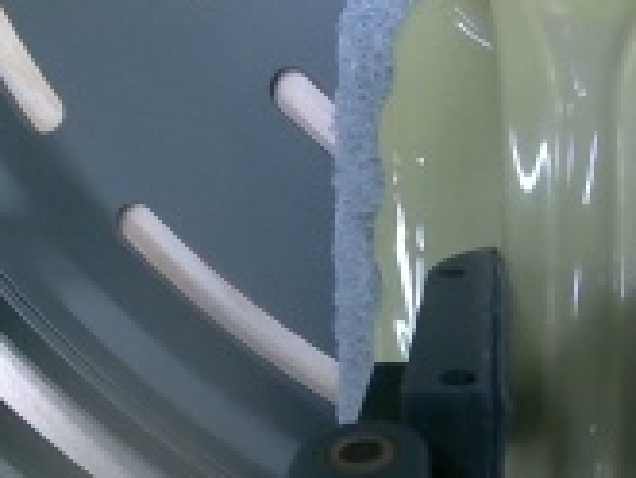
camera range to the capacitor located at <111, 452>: not found
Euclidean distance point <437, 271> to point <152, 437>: 101mm
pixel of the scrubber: <580, 287>
